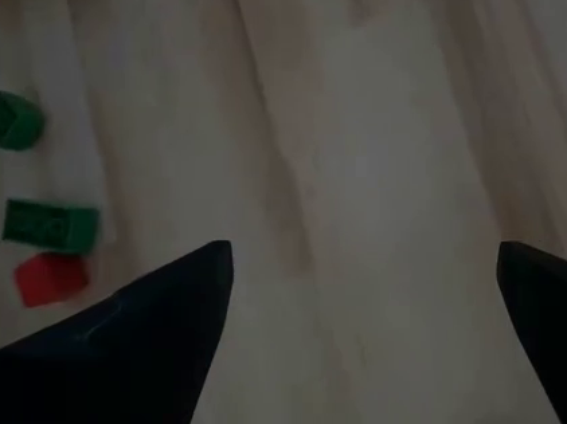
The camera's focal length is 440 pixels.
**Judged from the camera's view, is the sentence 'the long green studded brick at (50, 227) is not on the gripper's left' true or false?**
false

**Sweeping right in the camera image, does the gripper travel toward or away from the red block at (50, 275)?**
away from

